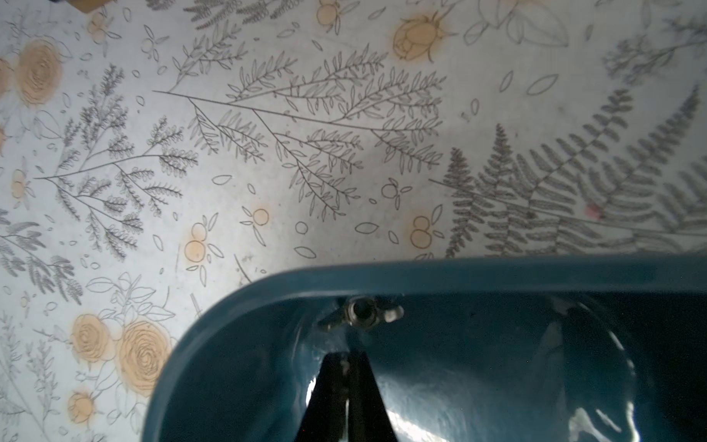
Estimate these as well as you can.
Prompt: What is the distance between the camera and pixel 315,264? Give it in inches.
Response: approximately 4.9 inches

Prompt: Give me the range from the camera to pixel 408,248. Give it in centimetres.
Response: approximately 11.8 centimetres

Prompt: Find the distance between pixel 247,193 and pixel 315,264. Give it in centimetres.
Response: approximately 5.0 centimetres

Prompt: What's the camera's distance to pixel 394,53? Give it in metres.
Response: approximately 0.120 metres

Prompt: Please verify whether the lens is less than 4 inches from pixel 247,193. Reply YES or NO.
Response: NO

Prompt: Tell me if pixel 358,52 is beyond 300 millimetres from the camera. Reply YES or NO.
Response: NO

